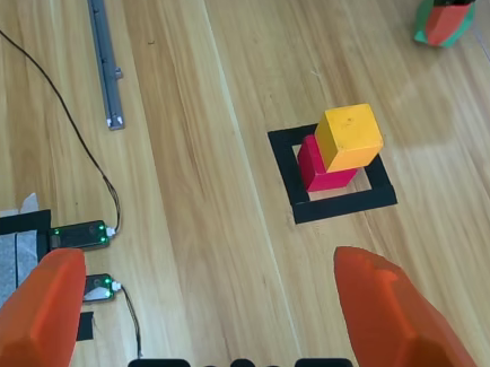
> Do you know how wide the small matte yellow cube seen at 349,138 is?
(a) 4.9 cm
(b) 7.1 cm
a
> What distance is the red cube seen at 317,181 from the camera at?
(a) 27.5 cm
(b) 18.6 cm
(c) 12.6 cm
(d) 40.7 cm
d
